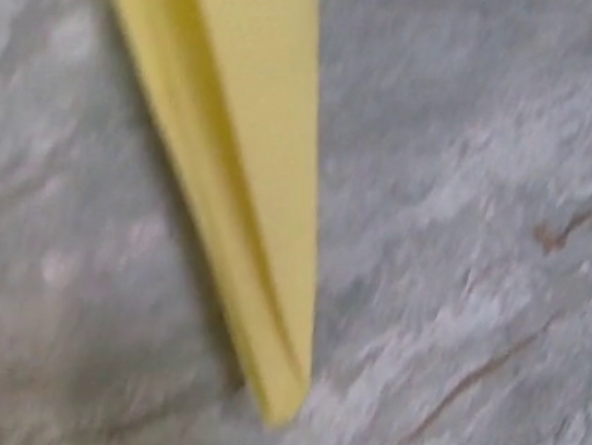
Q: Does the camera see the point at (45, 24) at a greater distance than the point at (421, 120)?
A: no
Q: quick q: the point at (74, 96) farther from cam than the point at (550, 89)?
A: no
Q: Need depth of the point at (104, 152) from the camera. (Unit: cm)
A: Relative to the camera, the point at (104, 152) sits at a depth of 7.3 centimeters.
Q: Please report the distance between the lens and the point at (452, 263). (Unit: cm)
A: In camera coordinates, the point at (452, 263) has a depth of 11.4 centimeters.
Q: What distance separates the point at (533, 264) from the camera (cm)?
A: The range from the camera to the point at (533, 264) is 12.7 centimeters.
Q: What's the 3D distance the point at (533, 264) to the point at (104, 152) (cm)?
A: The point at (533, 264) and the point at (104, 152) are 8.2 centimeters apart.
